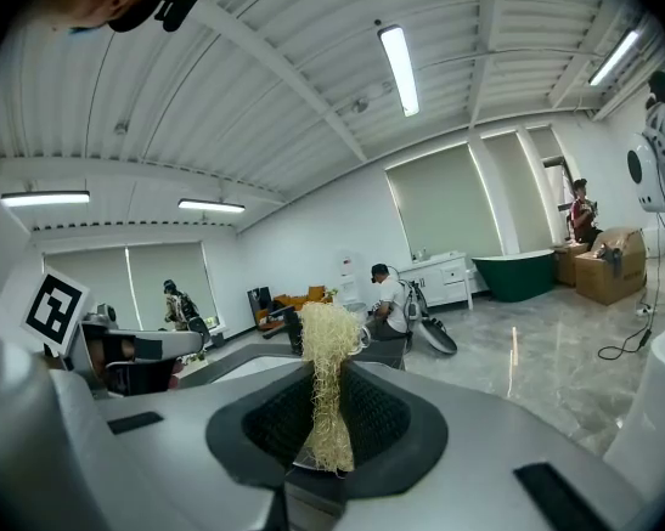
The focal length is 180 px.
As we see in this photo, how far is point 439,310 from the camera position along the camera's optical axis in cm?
250.8

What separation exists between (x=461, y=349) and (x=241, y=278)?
480.5 centimetres

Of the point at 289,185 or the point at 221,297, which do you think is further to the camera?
the point at 221,297

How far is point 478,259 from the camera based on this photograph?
2111 mm

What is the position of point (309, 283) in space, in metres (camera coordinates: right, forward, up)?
(-0.489, 3.842, -0.384)

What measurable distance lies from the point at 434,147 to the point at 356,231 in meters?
2.034

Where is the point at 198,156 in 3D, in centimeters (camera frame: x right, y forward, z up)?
(-171.0, 186.6, 142.1)

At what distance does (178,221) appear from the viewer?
327.0 centimetres

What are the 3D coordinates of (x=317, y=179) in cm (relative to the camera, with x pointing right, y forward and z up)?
(-27.8, 333.5, 165.1)

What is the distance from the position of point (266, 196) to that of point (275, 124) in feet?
5.225

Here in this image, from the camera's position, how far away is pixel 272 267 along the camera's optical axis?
4.252 m

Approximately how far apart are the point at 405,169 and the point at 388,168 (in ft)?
0.983

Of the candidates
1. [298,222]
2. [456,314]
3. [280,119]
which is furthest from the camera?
[298,222]

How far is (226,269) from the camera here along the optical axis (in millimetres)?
4291

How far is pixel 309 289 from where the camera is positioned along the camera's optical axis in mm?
3759

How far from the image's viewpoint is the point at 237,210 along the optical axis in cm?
299.9

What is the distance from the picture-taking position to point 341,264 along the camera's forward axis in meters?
3.268

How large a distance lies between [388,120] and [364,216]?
160.4 cm

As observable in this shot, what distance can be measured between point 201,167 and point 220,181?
1.424 ft

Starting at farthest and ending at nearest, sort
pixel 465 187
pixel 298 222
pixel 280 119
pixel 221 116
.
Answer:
pixel 298 222, pixel 465 187, pixel 280 119, pixel 221 116

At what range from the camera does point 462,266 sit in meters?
2.159

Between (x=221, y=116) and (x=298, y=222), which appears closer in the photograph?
(x=221, y=116)

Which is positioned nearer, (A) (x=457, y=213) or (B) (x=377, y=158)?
(A) (x=457, y=213)
